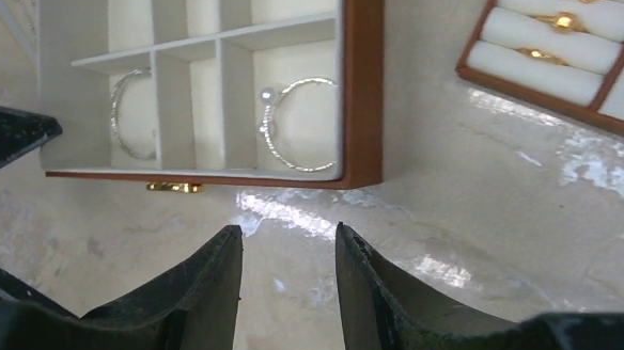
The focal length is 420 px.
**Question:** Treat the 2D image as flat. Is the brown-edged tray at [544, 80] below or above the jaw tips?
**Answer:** In the 2D image, the brown-edged tray at [544, 80] is above the jaw tips.

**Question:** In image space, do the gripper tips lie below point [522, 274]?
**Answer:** No.

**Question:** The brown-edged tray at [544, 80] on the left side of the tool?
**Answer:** No.

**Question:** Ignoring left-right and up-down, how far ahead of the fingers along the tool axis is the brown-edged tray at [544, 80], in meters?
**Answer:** 0.076 meters along the approach axis.

